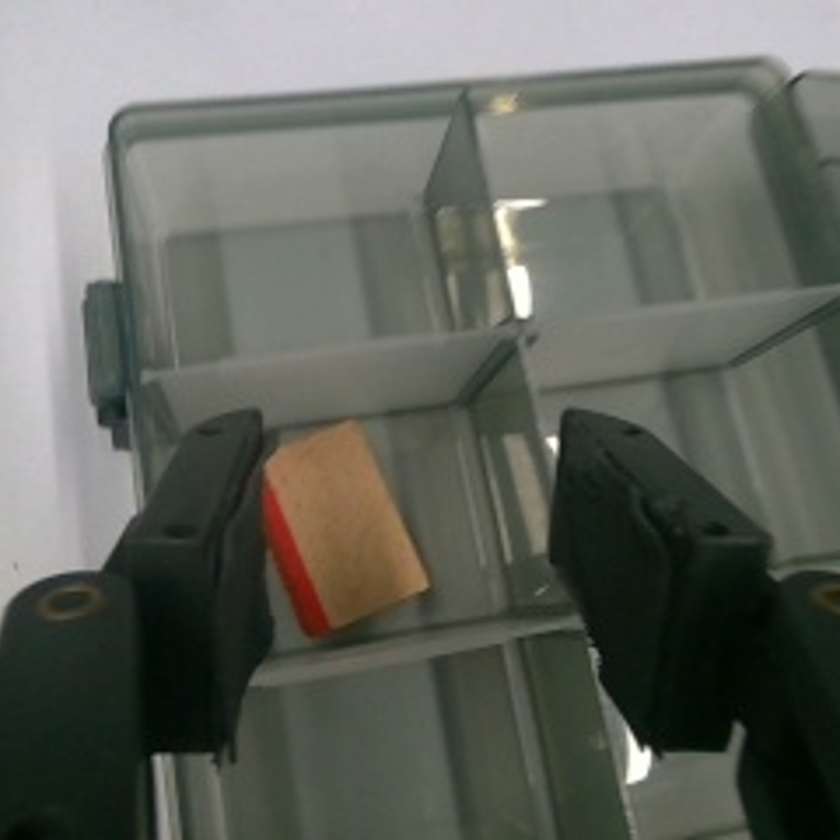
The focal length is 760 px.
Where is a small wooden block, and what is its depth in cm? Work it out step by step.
Location: (348, 565)
Edges: (300, 443), (369, 615)
Size in the image = √((369 - 300)² + (615 - 443)²) = 185 px
Actual size ≈ 3.4 cm
Depth = focal length · actual size / size in the image = 760 · 3.4 / 185 = 14.0 cm
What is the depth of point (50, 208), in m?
0.172
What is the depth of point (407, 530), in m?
0.160
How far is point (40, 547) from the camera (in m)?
0.153
